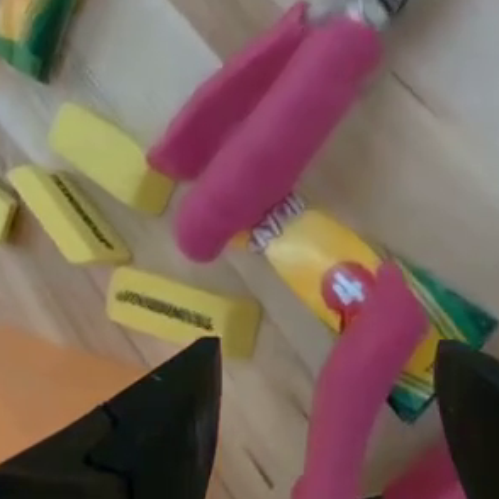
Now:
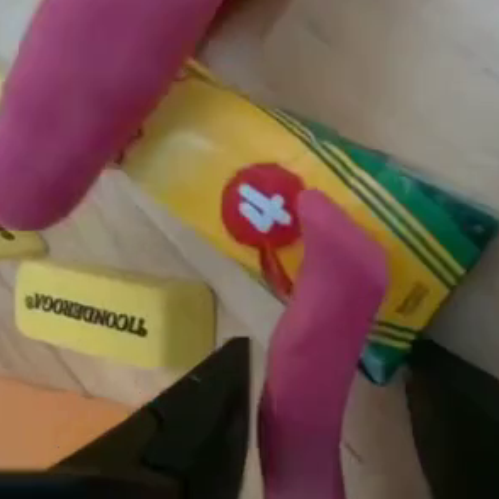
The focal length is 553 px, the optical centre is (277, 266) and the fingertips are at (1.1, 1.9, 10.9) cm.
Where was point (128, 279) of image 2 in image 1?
[203, 290]
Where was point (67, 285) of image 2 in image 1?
[155, 288]
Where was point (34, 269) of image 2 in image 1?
[129, 273]
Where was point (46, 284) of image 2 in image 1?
[137, 285]
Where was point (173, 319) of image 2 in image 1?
[231, 323]
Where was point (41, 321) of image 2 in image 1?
[129, 311]
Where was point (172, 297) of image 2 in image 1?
[233, 308]
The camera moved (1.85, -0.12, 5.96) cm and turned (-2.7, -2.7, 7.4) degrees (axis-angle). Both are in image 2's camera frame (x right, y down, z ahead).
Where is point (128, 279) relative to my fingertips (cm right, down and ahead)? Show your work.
Same point in image 1: (203, 290)
Lens distortion: small
Corrected for the turn = (203, 290) rotated by (2.7, 2.7, -7.4) degrees = (231, 272)
Shift in x = 231 - 128 = 103 px
Pixels from centre = 231 - 277 = -46 px
Depth = (focal length * move right - pixels from centre * move ahead) / shift = (553 * 1.85 - (-46) * 5.96) / 103 = (1023.05 - (-274.16)) / 103 = 1297.21 / 103 = 12.6 cm
Right of the camera = (x - centre x) * depth / focal length = (128 - 277) * 12.6 / 553 = -3.4 cm
Down from the camera = (y - centre y) * depth / focal length = (279 - 266) * 12.6 / 553 = 0.3 cm
Offset = (right, down, depth) - fingertips = (-3.4, 0.3, 12.6) - (1.1, 1.9, 10.9) = (-4.5, -1.6, 1.7) cm
If I closed now, would that point be between the fingertips? no
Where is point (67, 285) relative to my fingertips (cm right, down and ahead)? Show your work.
Same point in image 1: (155, 288)
Lens distortion: small
Corrected for the turn = (155, 288) rotated by (2.7, 2.7, -7.4) degrees = (184, 276)
Shift in x = 184 - 67 = 117 px
Pixels from centre = 184 - 277 = -93 px
Depth = (focal length * move right - pixels from centre * move ahead) / shift = (553 * 1.85 - (-93) * 5.96) / 117 = (1023.05 - (-554.28)) / 117 = 1577.33 / 117 = 13.5 cm
Right of the camera = (x - centre x) * depth / focal length = (67 - 277) * 13.5 / 553 = -5.1 cm
Down from the camera = (y - centre y) * depth / focal length = (285 - 266) * 13.5 / 553 = 0.5 cm
Offset = (right, down, depth) - fingertips = (-5.1, 0.5, 13.5) - (1.1, 1.9, 10.9) = (-6.2, -1.4, 2.6) cm
If I closed now, would that point be between the fingertips? no
